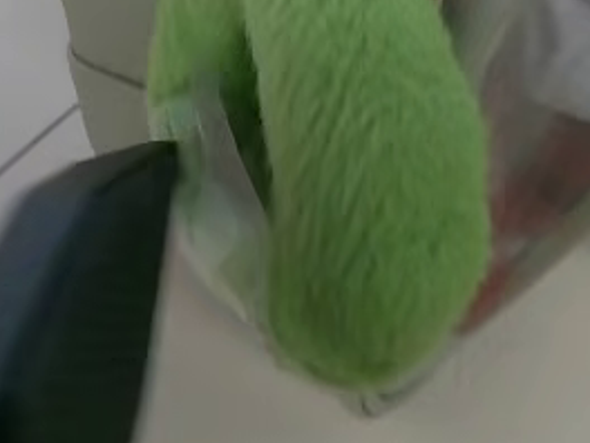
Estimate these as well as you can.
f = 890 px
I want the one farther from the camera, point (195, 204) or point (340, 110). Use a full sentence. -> Of the pair point (195, 204) and point (340, 110), the one farther out is point (195, 204).
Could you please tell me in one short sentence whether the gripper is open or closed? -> I can't tell, because only one blurry dark shape that may be a gripper finger is in view.
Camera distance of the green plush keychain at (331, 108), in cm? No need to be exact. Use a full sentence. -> The green plush keychain at (331, 108) appears at a camera distance of 8 centimetres.
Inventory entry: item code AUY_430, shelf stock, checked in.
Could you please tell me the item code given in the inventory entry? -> The item code is AUY_430.
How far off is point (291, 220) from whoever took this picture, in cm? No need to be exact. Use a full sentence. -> The distance from the camera to point (291, 220) is 9 centimetres.
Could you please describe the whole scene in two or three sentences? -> A fuzzy green object fills the middle of this close-up, with clear plastic-like material around it. A blurry dark shape enters from the left, and something reddish shows behind clear material on the right. The surfaces around them are pale.
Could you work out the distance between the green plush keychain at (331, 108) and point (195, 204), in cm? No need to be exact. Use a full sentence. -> The distance of the green plush keychain at (331, 108) from point (195, 204) is about 3 centimetres.
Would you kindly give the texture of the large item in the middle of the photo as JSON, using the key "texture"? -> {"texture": "fuzzy"}
